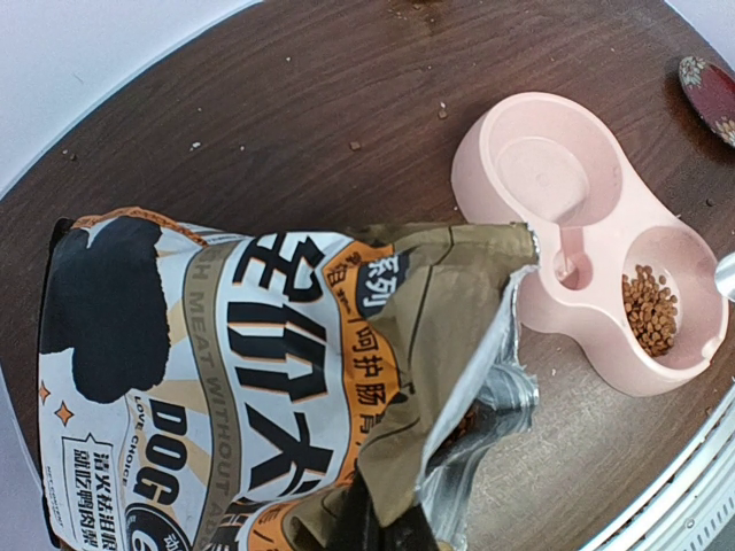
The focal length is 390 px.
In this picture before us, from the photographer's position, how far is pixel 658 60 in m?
0.366

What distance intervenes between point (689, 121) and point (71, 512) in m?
0.701

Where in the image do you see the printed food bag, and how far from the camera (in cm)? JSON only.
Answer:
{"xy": [230, 378], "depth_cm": 14.8}

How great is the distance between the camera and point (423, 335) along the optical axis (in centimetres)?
10.8

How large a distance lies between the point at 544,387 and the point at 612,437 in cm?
8.5

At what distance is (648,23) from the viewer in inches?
15.12

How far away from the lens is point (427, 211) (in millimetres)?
324

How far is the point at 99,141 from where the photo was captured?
0.362 metres

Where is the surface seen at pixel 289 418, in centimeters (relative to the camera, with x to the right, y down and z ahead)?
(-3.3, 5.0, 14.0)

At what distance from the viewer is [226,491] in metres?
0.145

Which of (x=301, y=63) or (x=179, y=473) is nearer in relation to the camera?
(x=179, y=473)

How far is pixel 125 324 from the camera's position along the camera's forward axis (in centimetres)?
16.9

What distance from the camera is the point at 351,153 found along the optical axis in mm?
339

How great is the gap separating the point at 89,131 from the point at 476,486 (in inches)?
22.59

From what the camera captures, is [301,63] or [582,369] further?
[301,63]

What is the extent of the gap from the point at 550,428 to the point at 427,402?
247mm

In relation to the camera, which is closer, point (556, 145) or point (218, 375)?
point (218, 375)

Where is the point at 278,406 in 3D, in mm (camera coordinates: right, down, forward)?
(-38, 46, 142)
